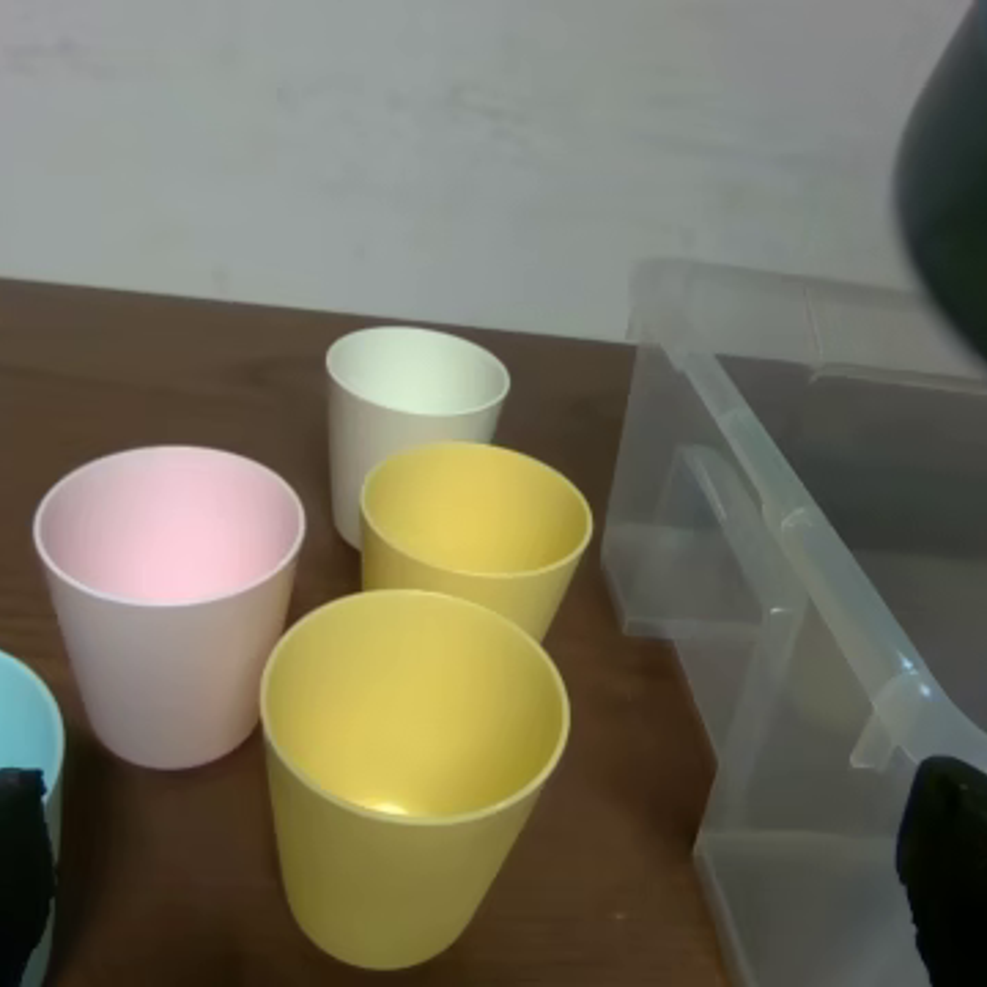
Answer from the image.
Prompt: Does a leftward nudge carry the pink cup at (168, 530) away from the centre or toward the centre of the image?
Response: away from the centre

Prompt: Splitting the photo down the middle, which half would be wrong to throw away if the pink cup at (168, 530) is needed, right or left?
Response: left

